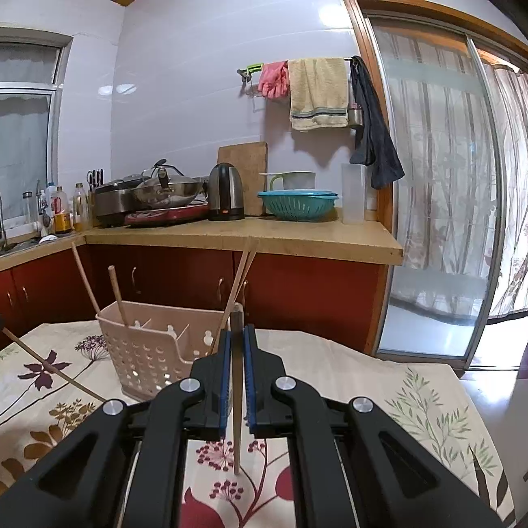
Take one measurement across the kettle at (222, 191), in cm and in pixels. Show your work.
Actual span ≈ 13.5 cm
Edges: (207, 191), (242, 191)
Span in the image = 242 - 207 = 35 px
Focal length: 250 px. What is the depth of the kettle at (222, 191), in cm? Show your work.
Depth = focal length * actual span / span in the image = 250 * 13.5 / 35 = 96.4 cm
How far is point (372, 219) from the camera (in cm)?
91.7
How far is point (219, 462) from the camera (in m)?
0.236
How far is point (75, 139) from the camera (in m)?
1.236
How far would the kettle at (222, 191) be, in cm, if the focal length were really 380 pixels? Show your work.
Depth = focal length * actual span / span in the image = 380 * 13.5 / 35 = 146.6 cm
